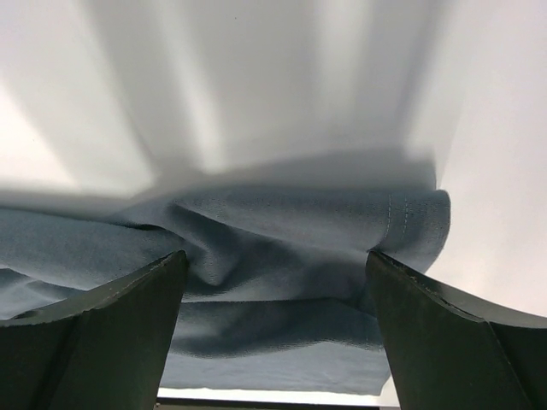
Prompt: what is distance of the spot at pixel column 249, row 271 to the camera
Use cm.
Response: 15.4 cm

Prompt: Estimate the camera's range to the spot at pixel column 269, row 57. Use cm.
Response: 10.5 cm

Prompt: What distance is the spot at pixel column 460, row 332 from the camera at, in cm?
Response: 7.5 cm

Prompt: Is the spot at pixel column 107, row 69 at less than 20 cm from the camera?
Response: yep

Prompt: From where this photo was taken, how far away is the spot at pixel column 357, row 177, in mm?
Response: 138 mm

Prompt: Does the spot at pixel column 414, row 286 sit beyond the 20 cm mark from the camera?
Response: nope

